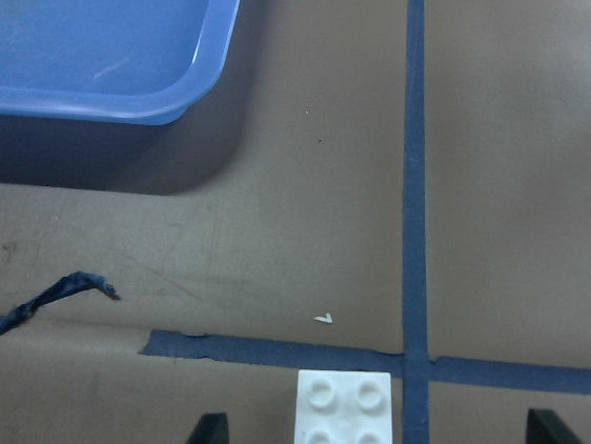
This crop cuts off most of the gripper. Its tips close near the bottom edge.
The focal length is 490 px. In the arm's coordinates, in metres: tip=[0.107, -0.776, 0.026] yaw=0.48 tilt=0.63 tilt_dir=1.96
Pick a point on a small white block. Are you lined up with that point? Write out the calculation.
Small white block: at (344, 407)
Spot straight below the gripper: (374, 423)
Error right in the image ≈ -0.010 m
Error up in the image ≈ 0.005 m
Image right, in the arm's axes = (cos(yaw), sin(yaw)) = (cos(0.48), sin(0.48)) = (0.887, 0.462)
Image up, in the arm's axes = (-sin(yaw), cos(yaw)) = (-0.462, 0.887)
Move = error right × image right + error up × image up = -0.010 × (0.887, 0.462) + 0.005 × (-0.462, 0.887) = (-0.011, 0.000) m
Goal = tip + move = (0.107, -0.776) + (-0.011, 0.000) = (0.096, -0.776) m
Length of the move = √((-0.011)² + 0.000²) = 0.011 m
Lined up (within 0.02 m)? 0.011 < 0.02, so yes
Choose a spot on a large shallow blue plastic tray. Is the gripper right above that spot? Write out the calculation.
Large shallow blue plastic tray: at (118, 58)
Spot straight below the gripper: (374, 423)
Error right in the image ≈ -0.124 m
Error up in the image ≈ 0.186 m
Image right, in the arm's axes = (cos(yaw), sin(yaw)) = (cos(0.48), sin(0.48)) = (0.887, 0.462)
Image up, in the arm's axes = (-sin(yaw), cos(yaw)) = (-0.462, 0.887)
Move = error right × image right + error up × image up = -0.124 × (0.887, 0.462) + 0.186 × (-0.462, 0.887) = (-0.196, 0.108) m
Goal = tip + move = (0.107, -0.776) + (-0.196, 0.108) = (-0.089, -0.668) m
Length of the move = √((-0.196)² + 0.108²) = 0.224 m
Lined up (within 0.02 m)? 0.224 ≥ 0.02, so no
